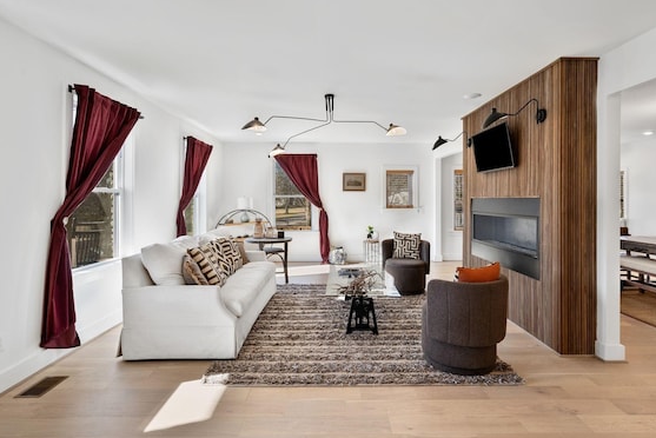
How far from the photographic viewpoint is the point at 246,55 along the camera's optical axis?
311 centimetres

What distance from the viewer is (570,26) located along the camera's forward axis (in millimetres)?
2536

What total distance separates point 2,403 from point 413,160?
6.95m

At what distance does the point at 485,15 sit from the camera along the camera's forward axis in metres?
2.42

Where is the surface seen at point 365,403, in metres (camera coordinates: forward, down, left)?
(2.45, 1.20, -0.25)

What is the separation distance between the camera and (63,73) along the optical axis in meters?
3.12

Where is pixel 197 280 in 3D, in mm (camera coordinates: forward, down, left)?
(3286, 541, 1147)

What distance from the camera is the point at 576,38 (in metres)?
2.72

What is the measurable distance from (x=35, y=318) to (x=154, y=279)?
87cm

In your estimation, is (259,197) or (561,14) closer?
(561,14)

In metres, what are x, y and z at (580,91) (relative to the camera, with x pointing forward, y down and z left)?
(3.11, -1.08, -2.13)

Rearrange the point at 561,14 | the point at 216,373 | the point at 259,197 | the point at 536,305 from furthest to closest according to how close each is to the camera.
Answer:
the point at 259,197
the point at 536,305
the point at 216,373
the point at 561,14

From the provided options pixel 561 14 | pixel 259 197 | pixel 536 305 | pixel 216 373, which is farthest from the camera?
pixel 259 197

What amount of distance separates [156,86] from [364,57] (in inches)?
91.9

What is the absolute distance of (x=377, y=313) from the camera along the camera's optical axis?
4.20 m

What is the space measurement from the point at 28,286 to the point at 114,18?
2.06 m

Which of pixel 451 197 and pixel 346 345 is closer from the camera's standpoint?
pixel 346 345

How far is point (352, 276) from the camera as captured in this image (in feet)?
15.3

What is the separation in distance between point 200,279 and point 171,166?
253 cm

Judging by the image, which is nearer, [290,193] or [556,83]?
[556,83]

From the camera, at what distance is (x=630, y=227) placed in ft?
24.8

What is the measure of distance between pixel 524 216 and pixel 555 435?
211 centimetres

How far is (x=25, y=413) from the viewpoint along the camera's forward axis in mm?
2350
